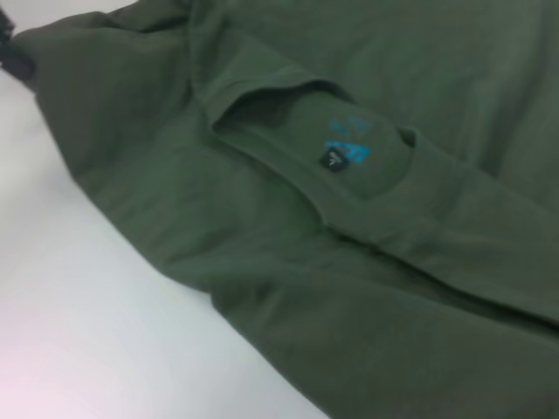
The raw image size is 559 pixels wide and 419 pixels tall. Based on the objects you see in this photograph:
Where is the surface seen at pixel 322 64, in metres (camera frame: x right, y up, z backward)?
(0.030, 0.114, -0.411)

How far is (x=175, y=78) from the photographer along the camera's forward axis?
42.2cm

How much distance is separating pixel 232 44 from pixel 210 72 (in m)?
0.036

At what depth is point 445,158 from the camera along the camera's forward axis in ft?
1.046

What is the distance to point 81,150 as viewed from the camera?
1.266ft

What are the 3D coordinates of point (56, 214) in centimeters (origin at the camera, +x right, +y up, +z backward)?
(-16.0, -0.2, -37.3)

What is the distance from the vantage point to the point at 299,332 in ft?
0.883

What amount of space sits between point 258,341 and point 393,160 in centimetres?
14.0

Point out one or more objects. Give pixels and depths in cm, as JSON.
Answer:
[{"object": "label", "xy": [332, 161], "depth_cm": 34.0}, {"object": "shirt", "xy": [349, 263], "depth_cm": 29.2}]

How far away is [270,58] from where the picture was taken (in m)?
0.415

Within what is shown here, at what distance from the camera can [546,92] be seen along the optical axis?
0.350 m

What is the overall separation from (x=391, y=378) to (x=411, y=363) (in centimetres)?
1.2

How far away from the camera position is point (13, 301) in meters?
0.331

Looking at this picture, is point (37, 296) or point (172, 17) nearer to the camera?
point (37, 296)

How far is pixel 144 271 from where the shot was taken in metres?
0.321

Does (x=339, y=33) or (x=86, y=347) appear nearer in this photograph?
(x=86, y=347)

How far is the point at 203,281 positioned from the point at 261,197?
7.0 centimetres

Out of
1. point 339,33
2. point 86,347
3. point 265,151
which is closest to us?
point 86,347
